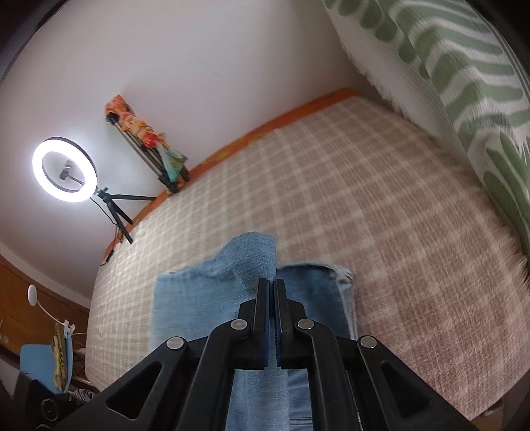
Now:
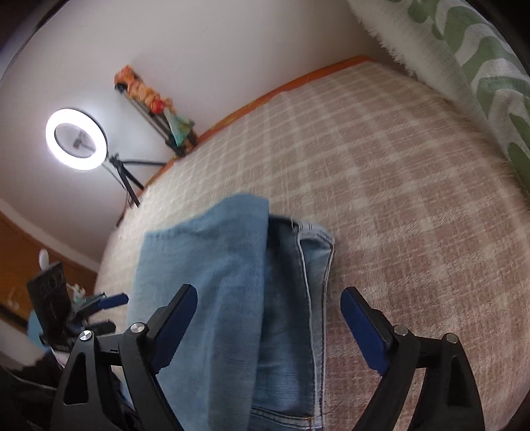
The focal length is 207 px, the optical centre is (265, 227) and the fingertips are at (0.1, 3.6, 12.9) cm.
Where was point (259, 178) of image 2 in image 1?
[270, 219]
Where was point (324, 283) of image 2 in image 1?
[352, 311]
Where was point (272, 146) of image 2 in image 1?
[277, 187]
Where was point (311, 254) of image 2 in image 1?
[341, 290]
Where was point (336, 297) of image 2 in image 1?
[359, 319]
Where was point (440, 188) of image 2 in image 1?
[429, 222]
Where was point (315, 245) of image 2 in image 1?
[343, 282]
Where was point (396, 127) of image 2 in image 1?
[389, 169]
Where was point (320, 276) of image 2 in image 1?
[348, 306]
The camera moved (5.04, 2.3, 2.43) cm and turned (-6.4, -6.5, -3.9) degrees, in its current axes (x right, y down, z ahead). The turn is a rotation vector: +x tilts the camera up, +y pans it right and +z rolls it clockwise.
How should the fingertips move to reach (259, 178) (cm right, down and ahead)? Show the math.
Match in image 1: (270, 219)
Lens distortion: small
With the camera's turn undone = (270, 219) rotated by (6.4, 6.5, 3.9) degrees = (295, 197)
Parallax in x = 295 - 259 = 36 px
Pixels from centre = 295 - 265 = 30 px
Depth = (focal length · move right - pixels from centre · move ahead) / parallax = (207 · 5.04 - 30 · 2.43) / 36 = (1043.28 - 72.9) / 36 = 970.38 / 36 = 27.0 cm
Right of the camera ≈ -0.9 cm
Down from the camera ≈ -6.6 cm
From the fingertips = (right, down, depth) - fingertips = (-0.9, -6.6, 27.0) - (0.1, 3.6, 12.9) = (-1.0, -10.2, 14.1) cm
If I closed now, would that point be between the fingertips? no
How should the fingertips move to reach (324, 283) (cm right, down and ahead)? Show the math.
Match in image 1: (352, 311)
Lens distortion: too large to triangulate
Depth by eye ≈ 14.3 cm
Right of the camera ≈ 4.3 cm
Down from the camera ≈ 4.0 cm
From the fingertips = (right, down, depth) - fingertips = (4.3, 4.0, 14.3) - (0.1, 3.6, 12.9) = (4.2, 0.4, 1.4) cm
If I closed now, would that point be between the fingertips? maybe
